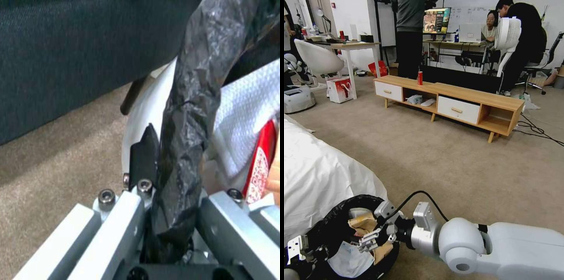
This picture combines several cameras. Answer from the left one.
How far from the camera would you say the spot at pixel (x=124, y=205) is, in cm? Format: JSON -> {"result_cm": 8.2}
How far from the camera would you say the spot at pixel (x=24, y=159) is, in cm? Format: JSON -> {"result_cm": 38.7}
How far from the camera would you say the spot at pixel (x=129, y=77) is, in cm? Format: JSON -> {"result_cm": 27.6}
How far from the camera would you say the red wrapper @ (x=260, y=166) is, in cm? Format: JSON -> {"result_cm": 13.7}
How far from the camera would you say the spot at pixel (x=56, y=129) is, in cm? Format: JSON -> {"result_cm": 42.7}
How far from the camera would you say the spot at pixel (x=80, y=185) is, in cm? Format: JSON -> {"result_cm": 41.8}
